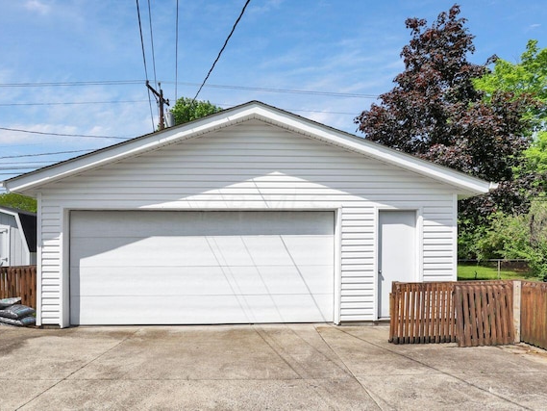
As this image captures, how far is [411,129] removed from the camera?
49.4ft

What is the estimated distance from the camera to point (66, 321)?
725 cm

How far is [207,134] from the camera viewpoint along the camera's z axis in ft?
24.6

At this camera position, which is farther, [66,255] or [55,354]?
[66,255]

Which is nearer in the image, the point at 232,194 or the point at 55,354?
the point at 55,354

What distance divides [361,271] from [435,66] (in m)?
11.5

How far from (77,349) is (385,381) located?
15.1ft

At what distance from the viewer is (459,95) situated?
15.4 m

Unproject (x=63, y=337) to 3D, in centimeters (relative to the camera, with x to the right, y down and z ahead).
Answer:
(-371, 233, 655)

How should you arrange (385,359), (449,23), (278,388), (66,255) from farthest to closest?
(449,23) → (66,255) → (385,359) → (278,388)

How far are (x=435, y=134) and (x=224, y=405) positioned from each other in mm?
13424

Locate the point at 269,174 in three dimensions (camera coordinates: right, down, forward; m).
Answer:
(-0.08, -0.62, 7.58)

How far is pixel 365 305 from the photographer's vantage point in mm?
7627

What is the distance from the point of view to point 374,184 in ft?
25.4

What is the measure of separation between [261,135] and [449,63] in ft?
37.4

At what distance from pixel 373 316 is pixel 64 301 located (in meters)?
6.11

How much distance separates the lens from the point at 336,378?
15.4 ft

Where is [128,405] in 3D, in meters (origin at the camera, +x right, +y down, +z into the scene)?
(-1.54, 2.12, 3.94)

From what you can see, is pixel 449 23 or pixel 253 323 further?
pixel 449 23

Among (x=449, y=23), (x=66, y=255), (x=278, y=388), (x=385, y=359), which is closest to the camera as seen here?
(x=278, y=388)

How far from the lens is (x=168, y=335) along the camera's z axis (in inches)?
266

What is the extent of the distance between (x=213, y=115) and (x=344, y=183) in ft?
9.63

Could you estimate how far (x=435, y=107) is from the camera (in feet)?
46.9
